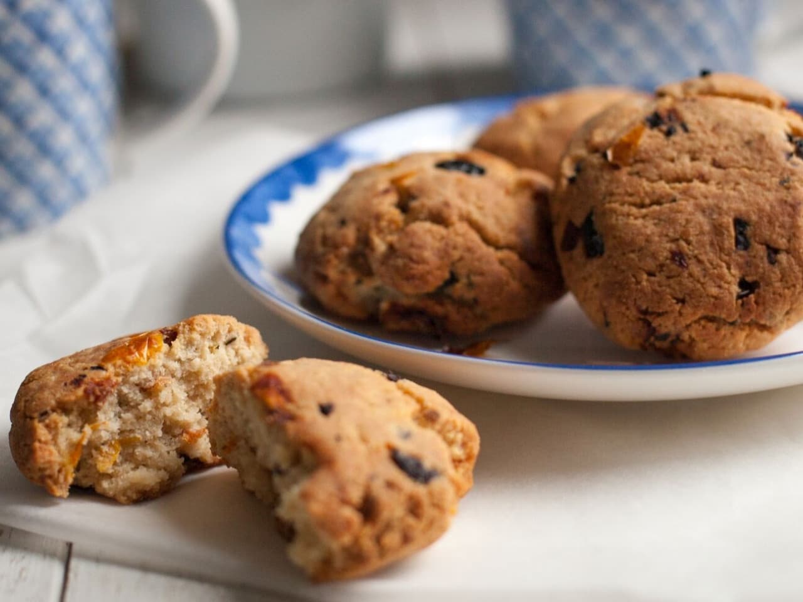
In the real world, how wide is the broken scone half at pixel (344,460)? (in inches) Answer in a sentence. The real-world width of the broken scone half at pixel (344,460) is close to 2.3 inches.
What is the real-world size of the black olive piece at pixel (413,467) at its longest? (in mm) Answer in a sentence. Physically, the black olive piece at pixel (413,467) is about 11 millimeters in length.
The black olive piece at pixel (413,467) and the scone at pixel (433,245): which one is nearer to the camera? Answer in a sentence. The nearer to the camera, of the black olive piece at pixel (413,467) and the scone at pixel (433,245), is the black olive piece.
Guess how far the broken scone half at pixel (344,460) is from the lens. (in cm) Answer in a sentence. The camera sees the broken scone half at pixel (344,460) at a depth of 30.6 centimeters.
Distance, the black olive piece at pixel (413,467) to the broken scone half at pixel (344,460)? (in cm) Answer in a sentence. The straight-line distance between the black olive piece at pixel (413,467) and the broken scone half at pixel (344,460) is 1.6 centimeters.
